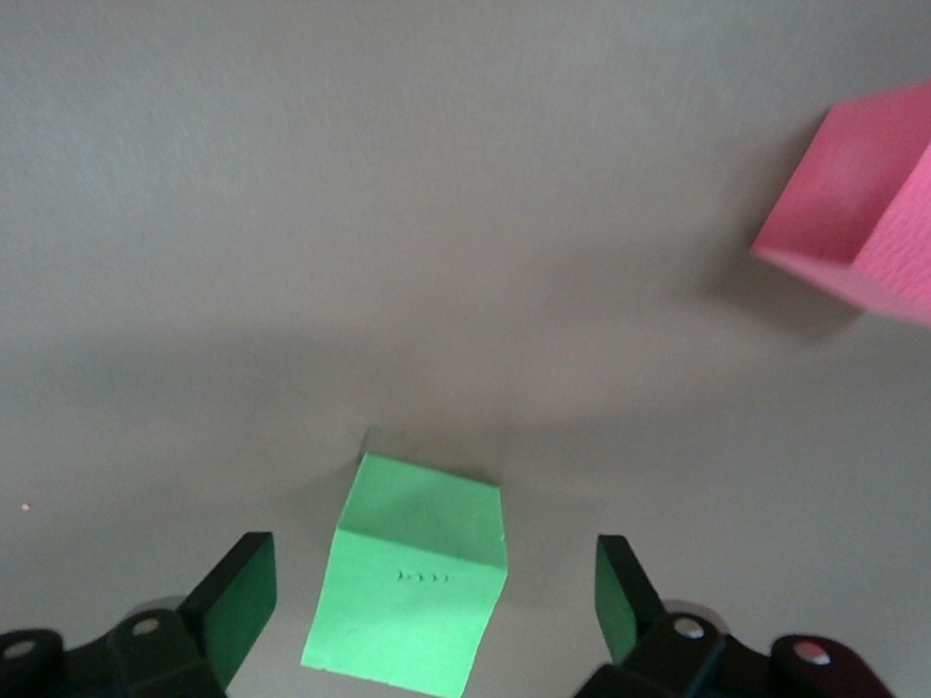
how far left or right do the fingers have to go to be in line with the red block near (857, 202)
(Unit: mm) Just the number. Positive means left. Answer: -132
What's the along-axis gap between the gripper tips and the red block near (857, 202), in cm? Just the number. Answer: 2.0
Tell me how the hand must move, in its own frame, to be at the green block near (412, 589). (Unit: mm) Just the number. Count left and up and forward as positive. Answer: 10, -22, 30
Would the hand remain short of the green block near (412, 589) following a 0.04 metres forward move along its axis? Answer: no
